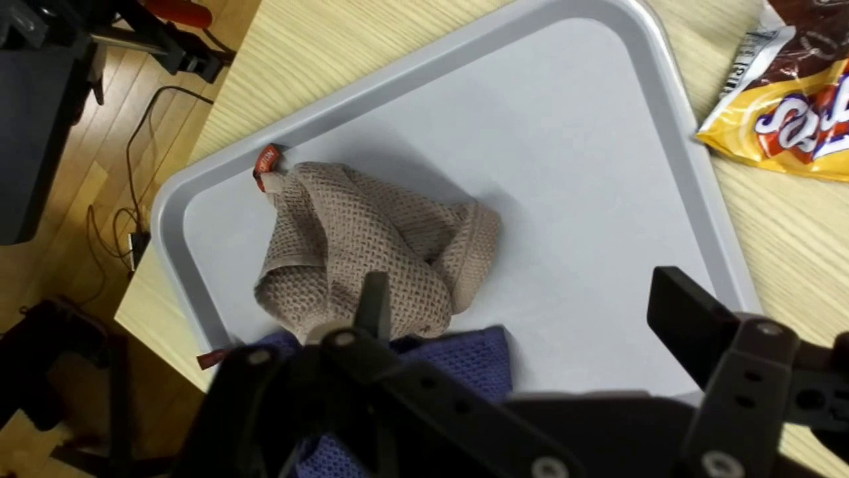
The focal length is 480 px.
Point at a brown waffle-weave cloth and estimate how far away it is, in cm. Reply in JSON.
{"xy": [372, 232], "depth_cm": 29.1}
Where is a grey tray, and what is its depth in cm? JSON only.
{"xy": [564, 166], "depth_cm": 32.6}
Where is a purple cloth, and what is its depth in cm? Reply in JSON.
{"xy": [477, 362], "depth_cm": 35.3}
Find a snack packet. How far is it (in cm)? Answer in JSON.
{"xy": [786, 112], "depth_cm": 26.9}
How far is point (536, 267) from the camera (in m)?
0.344
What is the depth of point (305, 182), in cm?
31.3
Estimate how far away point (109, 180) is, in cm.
135.3
